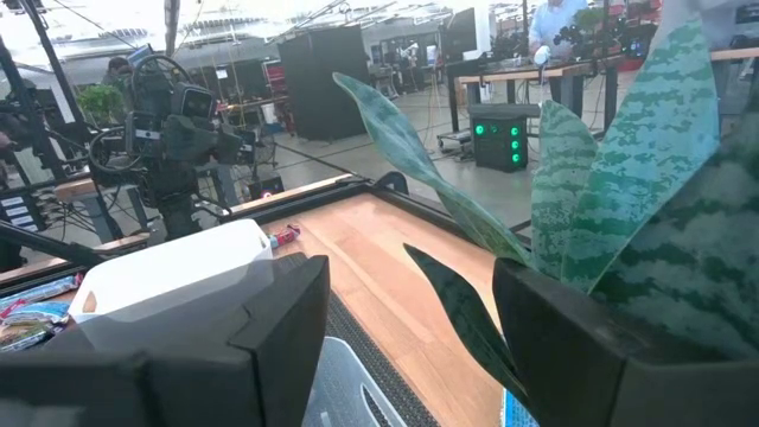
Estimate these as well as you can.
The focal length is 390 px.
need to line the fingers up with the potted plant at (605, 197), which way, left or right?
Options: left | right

right

